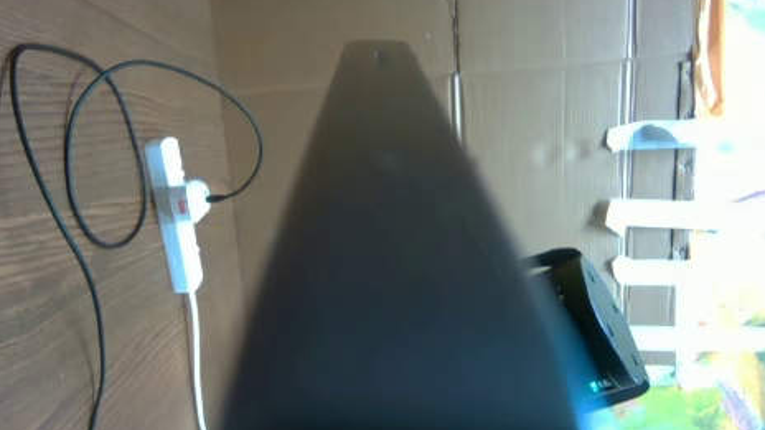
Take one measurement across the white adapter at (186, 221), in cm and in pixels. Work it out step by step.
Physical size ~ 20.7 cm
Opposite edges: (169, 137), (199, 285)
Size in pixels = sqrt((199 - 169)**2 + (285 - 137)**2) = 151 px
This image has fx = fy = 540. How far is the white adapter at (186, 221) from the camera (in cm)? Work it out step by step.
Depth = focal length * physical size / size in pixels = 540 * 20.7 / 151 = 74.0 cm
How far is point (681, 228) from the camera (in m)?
0.996
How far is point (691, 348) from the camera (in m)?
1.047
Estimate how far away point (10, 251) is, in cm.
41.2
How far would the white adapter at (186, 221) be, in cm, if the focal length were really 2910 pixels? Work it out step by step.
Depth = focal length * physical size / size in pixels = 2910 * 20.7 / 151 = 398.9 cm
